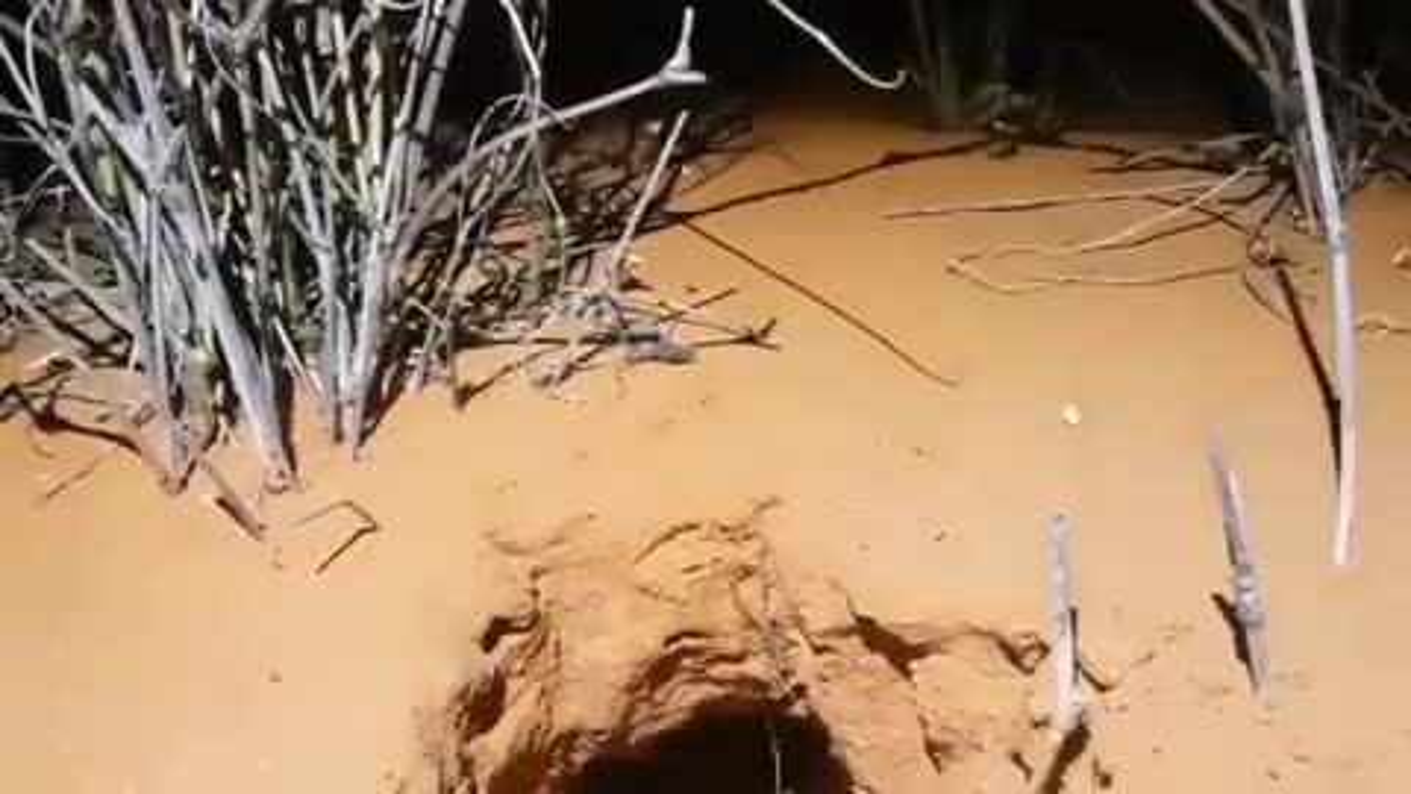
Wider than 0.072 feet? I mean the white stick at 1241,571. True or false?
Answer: False
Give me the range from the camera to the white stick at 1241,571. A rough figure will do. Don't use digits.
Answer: Six feet
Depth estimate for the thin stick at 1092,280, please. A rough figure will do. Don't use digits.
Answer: Six feet
